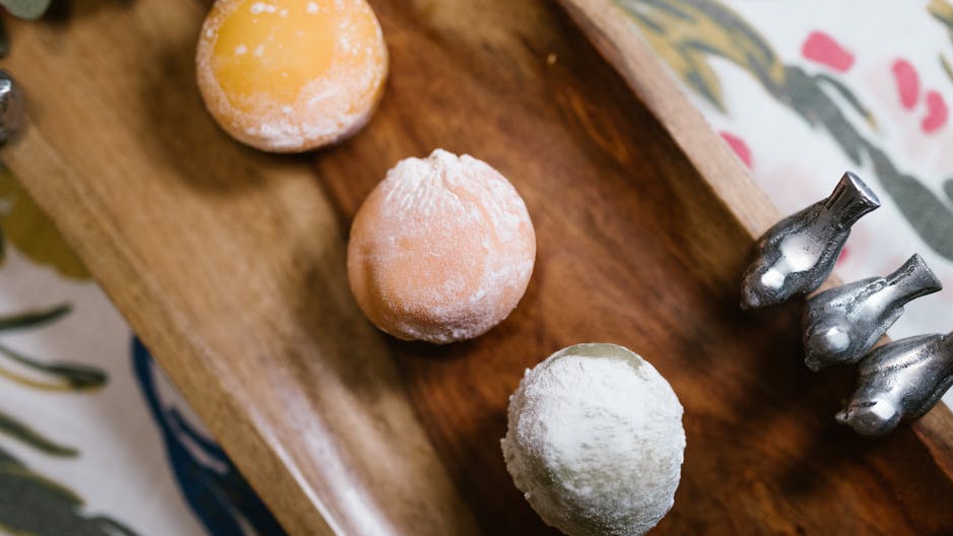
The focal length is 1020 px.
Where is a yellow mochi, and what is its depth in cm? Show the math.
Location: (292, 59)
Endpoints: (197, 71), (385, 49)
Size in the image = sqrt((385 - 197)**2 + (71 - 49)**2) = 189 px
Actual size ~ 4.5 cm
Depth = focal length * actual size / size in the image = 1020 * 4.5 / 189 = 24.3 cm
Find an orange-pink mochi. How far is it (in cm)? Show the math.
Location: (440, 250)
Endpoints: (385, 330), (494, 170)
Size in the image = sqrt((494 - 385)**2 + (330 - 170)**2) = 194 px
Actual size ~ 4.5 cm
Depth = focal length * actual size / size in the image = 1020 * 4.5 / 194 = 23.7 cm
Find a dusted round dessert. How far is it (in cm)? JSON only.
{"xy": [597, 444], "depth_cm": 21.9}
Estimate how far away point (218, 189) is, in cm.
26.6
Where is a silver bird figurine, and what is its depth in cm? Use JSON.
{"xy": [911, 377], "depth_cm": 22.5}
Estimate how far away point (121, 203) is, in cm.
26.3
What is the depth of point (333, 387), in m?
0.26
